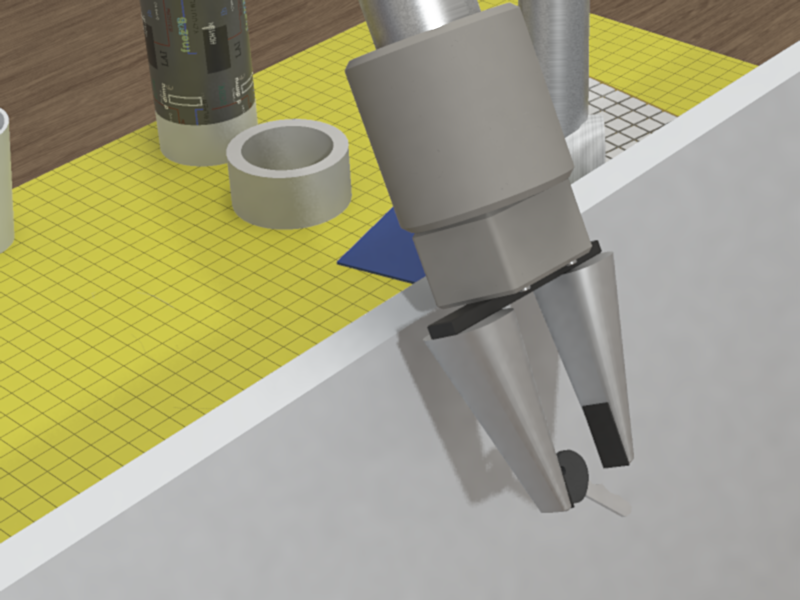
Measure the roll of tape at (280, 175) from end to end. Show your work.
Physical size ≈ 9.7 cm
Opposite edges: (230, 181), (349, 167)
Size in the image = √((349 - 230)² + (181 - 167)²) = 120 px
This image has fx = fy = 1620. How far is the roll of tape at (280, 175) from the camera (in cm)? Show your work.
Distance from the camera = focal length × physical size / size in the image = 1620 × 9.7 / 120 = 130.9 cm
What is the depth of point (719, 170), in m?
0.834
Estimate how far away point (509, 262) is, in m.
0.626
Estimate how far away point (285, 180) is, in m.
1.284
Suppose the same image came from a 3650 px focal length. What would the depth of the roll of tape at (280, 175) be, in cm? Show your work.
Distance from the camera = focal length × physical size / size in the image = 3650 × 9.7 / 120 = 295.0 cm
